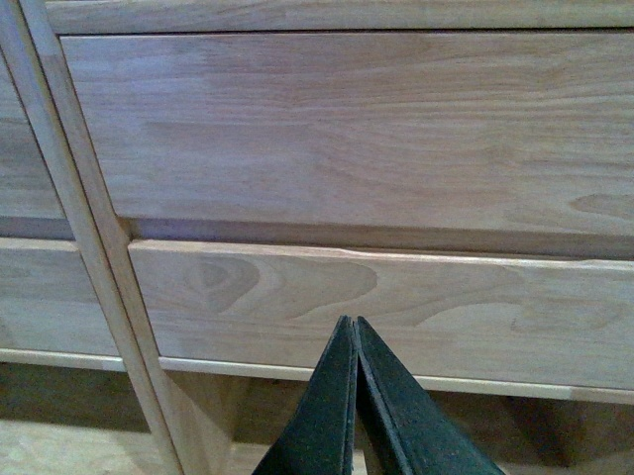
[request] How far is the spot at pixel x=268, y=131 from the spot at pixel x=426, y=196 (millimeters)? Number only.
[reply] 126
[request] Report the depth value at the spot at pixel x=164, y=103. Use millimeters. Number only.
[reply] 278
[request] Give a pixel on any drawers, and its distance along the optical axis in millimeters. (Use can't see it if it's out of view.)
[reply] x=456, y=322, 358 mm
